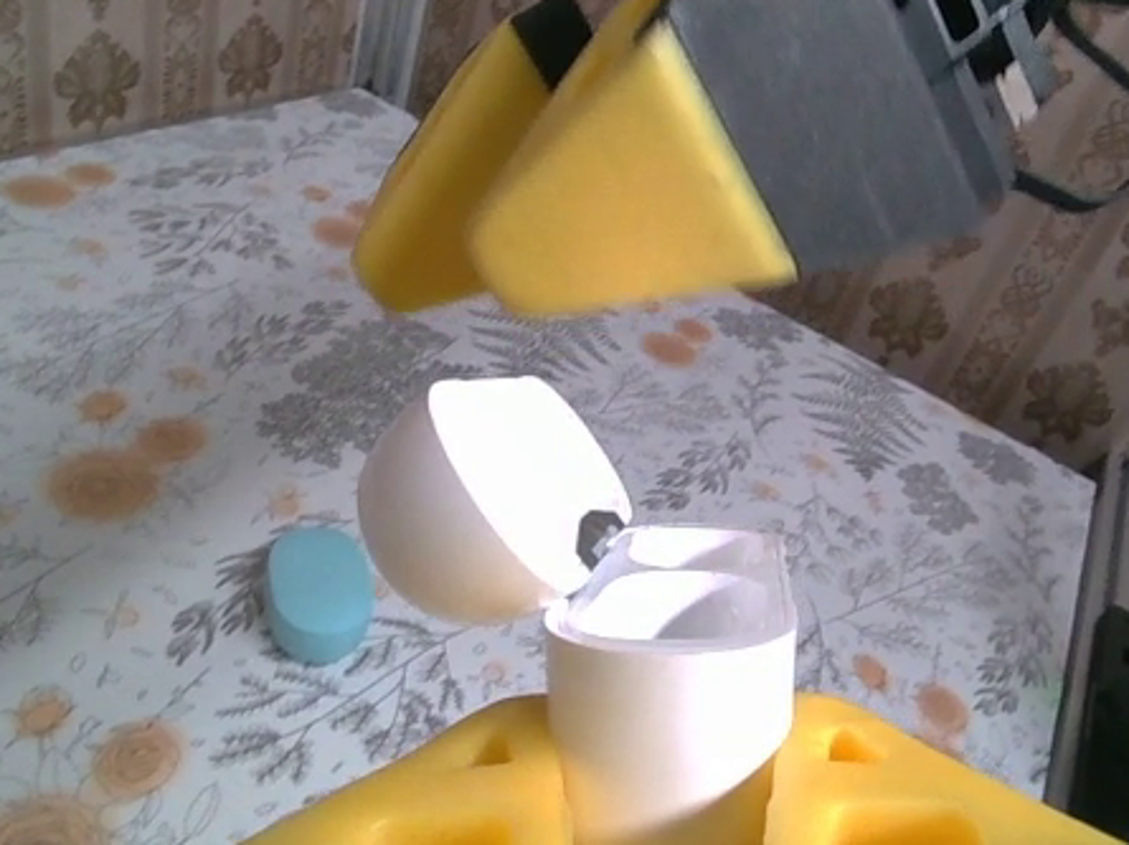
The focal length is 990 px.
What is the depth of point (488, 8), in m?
0.879
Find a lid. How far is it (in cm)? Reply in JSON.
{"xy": [490, 498], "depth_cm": 7.9}
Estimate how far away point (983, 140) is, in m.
0.143
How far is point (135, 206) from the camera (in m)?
0.627
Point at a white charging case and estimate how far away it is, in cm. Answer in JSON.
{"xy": [665, 737], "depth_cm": 7.4}
